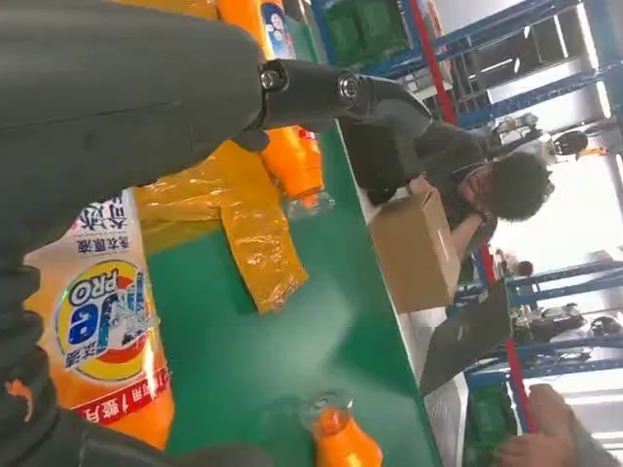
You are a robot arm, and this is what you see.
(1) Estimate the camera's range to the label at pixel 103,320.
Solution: Approximately 0.214 meters.
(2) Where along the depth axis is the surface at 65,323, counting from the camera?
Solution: Approximately 0.196 meters.
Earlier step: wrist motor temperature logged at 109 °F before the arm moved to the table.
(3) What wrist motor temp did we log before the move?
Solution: 109 °F
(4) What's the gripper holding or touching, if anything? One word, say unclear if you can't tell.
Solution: Unclear
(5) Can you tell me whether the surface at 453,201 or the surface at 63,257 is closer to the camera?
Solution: The surface at 63,257.
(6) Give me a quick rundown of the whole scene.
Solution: Dark grey robot parts fill the left side, over a green work surface with orange bottles and an orange pouch with a round logo and Chinese text. Across from it, a dark-haired person in dark clothes is by a cardboard box. Blue and red frames and bright lights fill the background.
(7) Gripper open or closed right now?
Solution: It looks open, with the dark parts at the left spread well apart.
